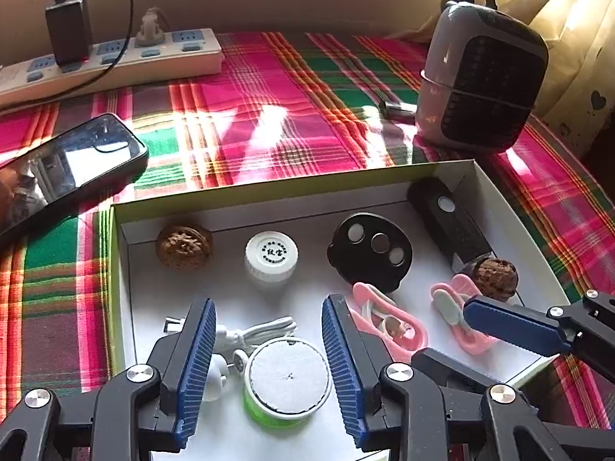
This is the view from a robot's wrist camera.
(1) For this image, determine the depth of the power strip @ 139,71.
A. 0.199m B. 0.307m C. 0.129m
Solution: B.
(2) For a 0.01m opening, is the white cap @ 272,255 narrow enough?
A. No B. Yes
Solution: A.
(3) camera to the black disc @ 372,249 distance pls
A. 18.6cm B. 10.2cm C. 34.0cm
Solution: A.
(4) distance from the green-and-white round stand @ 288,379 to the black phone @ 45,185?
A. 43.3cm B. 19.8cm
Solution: B.
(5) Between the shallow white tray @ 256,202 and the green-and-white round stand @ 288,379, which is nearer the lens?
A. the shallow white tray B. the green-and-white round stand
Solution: B.
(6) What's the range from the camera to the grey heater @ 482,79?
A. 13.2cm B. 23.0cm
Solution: B.
